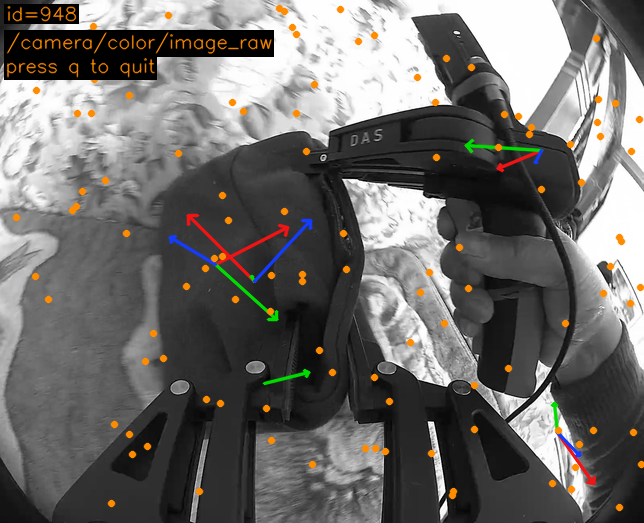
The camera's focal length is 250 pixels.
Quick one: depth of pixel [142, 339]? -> 16.1 centimetres
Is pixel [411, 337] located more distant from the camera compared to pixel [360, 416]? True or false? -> true
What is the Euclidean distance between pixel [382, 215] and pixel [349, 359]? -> 34.6 centimetres
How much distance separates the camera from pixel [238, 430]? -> 5.0 centimetres
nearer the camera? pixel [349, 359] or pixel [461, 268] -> pixel [349, 359]
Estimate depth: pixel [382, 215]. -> 40.0 centimetres
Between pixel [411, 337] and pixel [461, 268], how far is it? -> 23.5 centimetres
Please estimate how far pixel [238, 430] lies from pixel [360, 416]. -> 3.7 centimetres
